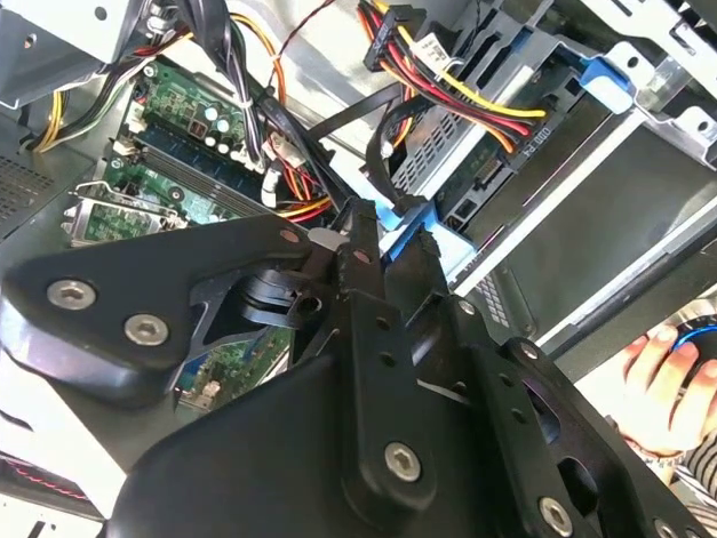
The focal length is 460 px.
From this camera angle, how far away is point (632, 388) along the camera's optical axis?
40.8 centimetres

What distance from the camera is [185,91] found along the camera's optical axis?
11.18 inches

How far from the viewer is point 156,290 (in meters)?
0.076

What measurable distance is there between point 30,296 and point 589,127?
0.167 meters

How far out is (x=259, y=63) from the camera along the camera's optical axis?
28.5 centimetres

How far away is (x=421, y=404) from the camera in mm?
75

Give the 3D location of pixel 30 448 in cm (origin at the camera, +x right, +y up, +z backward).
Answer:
(-5.2, -2.9, -7.1)

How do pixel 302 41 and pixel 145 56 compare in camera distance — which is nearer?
pixel 145 56

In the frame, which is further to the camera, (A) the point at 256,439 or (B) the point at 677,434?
(B) the point at 677,434

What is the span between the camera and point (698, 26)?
0.124m

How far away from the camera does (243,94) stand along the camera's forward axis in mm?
226

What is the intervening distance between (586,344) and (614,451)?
108 mm

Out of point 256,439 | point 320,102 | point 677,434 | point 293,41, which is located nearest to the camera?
point 256,439

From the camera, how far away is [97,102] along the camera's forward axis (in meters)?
0.284

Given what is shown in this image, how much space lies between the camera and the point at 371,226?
0.141 m

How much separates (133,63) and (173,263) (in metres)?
0.238

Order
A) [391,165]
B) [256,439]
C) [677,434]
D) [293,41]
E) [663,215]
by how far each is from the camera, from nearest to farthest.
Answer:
[256,439]
[663,215]
[391,165]
[293,41]
[677,434]

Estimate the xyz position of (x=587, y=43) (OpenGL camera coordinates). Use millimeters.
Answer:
(76, 74, -148)

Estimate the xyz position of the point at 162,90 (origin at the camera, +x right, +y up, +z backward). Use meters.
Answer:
(-0.124, 0.113, -0.283)

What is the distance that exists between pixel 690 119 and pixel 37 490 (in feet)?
1.269

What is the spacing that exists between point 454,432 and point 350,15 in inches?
10.44

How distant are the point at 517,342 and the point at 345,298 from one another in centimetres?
5.0

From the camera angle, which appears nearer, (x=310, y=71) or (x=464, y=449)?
(x=464, y=449)
